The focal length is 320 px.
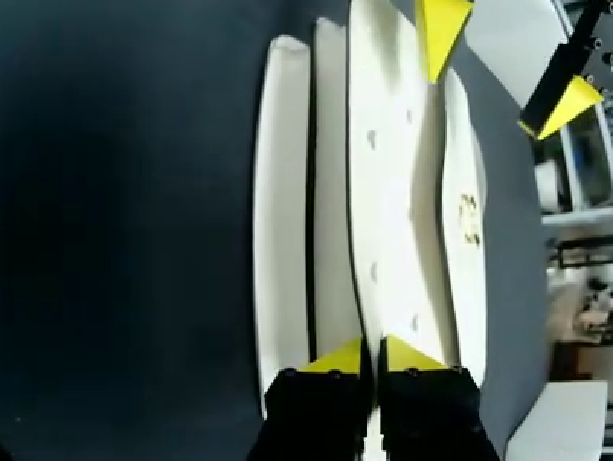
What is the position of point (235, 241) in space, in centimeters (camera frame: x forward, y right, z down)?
(13.9, -3.1, 0.5)

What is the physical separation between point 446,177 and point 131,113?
140mm

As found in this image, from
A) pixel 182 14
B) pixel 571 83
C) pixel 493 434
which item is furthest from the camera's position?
pixel 493 434

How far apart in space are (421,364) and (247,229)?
9.2cm

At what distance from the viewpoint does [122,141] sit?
111 mm

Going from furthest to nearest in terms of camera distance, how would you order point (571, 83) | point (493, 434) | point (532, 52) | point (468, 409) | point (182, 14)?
point (532, 52)
point (493, 434)
point (182, 14)
point (571, 83)
point (468, 409)

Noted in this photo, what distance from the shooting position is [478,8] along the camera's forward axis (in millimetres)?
337

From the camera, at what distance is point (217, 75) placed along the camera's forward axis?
0.138 m

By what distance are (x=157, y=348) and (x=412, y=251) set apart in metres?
0.109

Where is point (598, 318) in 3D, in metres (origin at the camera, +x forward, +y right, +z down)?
(2.823, 3.699, 1.239)

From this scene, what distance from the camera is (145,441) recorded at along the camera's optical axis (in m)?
0.099

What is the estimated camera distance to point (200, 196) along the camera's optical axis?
13.1 centimetres

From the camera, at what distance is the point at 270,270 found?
0.469 ft

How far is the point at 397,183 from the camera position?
0.382 ft

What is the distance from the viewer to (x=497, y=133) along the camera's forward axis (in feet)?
1.264

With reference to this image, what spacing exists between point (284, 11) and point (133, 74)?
10.4 centimetres

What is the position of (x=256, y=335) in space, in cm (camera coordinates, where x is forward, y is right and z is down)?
(13.7, -2.3, 4.6)

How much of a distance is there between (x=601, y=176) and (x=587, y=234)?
0.530 meters

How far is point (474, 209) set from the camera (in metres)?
0.156

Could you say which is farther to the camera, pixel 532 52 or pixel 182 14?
pixel 532 52

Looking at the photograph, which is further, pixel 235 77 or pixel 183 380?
pixel 235 77

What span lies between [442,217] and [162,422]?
14.7cm
